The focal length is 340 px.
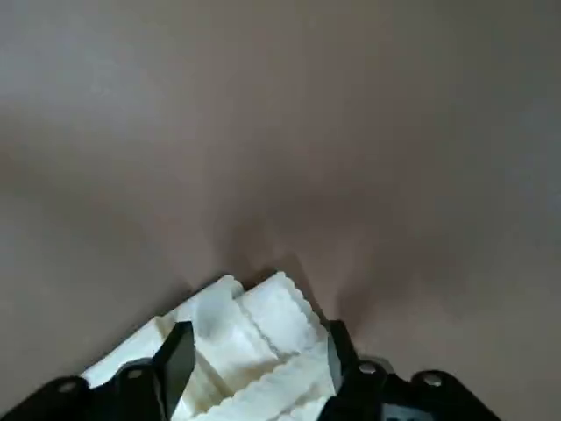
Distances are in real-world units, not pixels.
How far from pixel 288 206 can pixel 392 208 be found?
0.049 meters

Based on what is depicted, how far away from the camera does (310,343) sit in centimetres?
15.8

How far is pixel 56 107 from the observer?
19.5 cm

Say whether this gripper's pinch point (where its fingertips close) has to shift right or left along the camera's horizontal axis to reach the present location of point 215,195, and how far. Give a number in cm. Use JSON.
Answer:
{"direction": "left", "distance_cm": 2.6}

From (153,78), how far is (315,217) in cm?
11.3

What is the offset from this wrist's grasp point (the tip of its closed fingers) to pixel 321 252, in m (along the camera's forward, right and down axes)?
(0.009, 0.028, -0.035)

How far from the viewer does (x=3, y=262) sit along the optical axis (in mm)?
208

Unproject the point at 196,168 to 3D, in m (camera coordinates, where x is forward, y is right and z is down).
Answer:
(0.177, -0.044, -0.023)

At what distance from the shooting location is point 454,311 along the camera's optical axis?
0.152m

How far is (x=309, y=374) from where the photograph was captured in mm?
154

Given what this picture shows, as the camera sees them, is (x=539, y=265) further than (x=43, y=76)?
No

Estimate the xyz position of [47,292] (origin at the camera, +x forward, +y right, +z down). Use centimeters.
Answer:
(20.2, -14.0, 4.8)

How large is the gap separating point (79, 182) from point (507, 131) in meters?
0.220

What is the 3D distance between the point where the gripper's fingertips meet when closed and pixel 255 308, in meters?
0.012

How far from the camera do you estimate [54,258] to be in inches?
7.86

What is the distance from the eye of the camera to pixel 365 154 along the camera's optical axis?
6.24 inches

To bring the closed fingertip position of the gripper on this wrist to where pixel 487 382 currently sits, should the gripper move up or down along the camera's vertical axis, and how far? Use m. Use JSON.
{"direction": "down", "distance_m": 0.021}

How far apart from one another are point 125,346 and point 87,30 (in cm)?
17.5

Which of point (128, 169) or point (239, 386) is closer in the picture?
point (239, 386)

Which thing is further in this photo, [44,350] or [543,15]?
[44,350]

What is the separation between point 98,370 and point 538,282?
22.0cm

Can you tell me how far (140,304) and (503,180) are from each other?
0.191 metres

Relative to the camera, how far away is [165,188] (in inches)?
7.16

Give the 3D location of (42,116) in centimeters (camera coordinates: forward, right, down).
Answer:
(19.7, -14.0, -5.6)

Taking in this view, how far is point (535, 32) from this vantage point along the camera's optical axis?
14.1 centimetres
